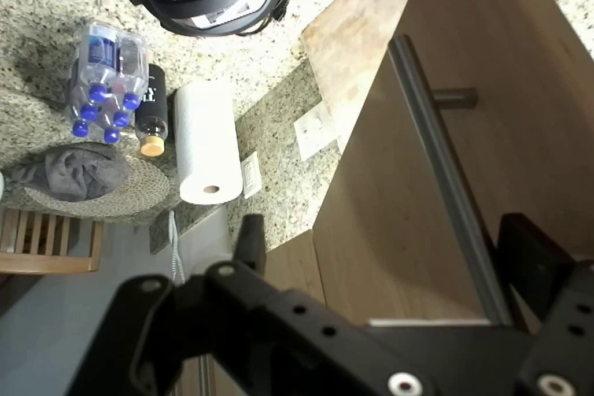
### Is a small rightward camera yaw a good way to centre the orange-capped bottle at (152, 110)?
no

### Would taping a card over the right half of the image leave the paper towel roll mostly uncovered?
yes

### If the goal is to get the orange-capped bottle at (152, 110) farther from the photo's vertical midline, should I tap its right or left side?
right

